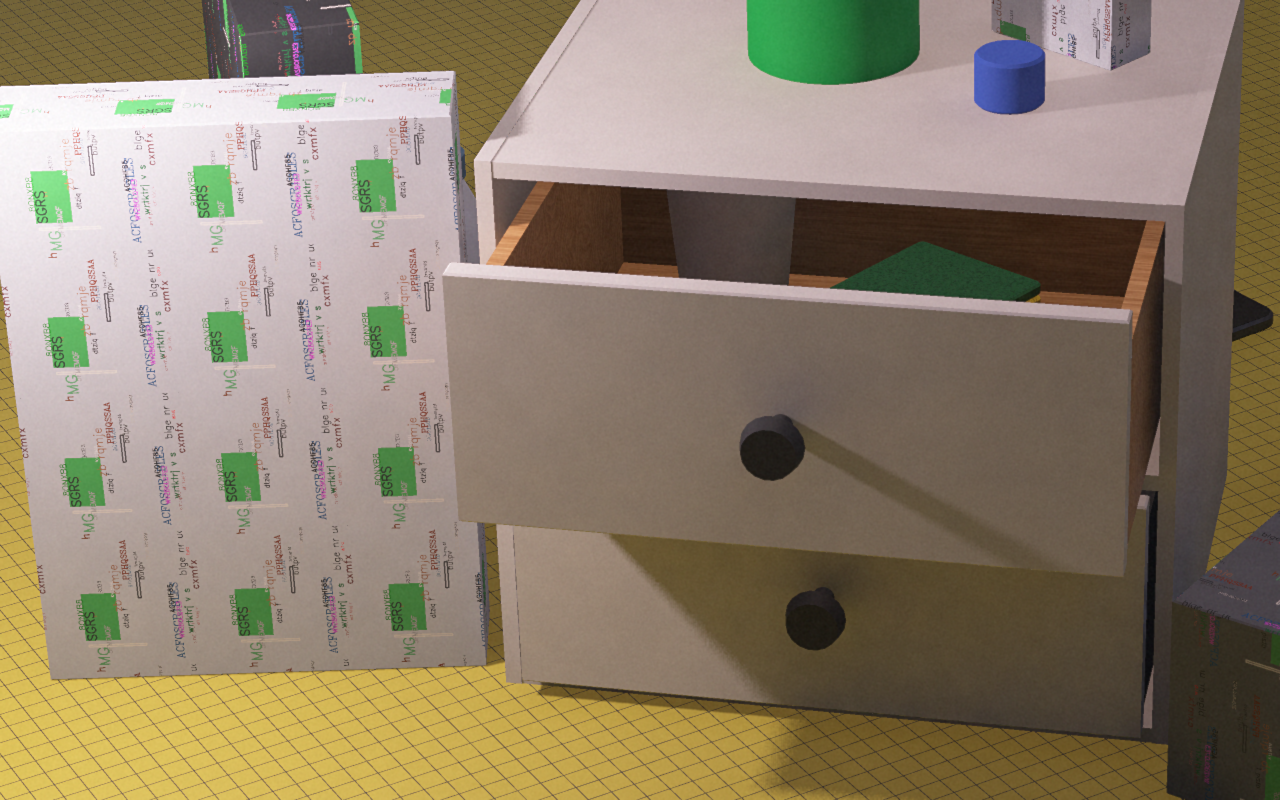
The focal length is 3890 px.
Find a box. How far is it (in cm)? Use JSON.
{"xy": [240, 373], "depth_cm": 178.6}
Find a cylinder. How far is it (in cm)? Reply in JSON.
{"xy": [1009, 77], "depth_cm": 173.5}
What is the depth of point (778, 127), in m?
1.74
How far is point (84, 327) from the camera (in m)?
1.78
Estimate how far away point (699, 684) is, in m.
1.81
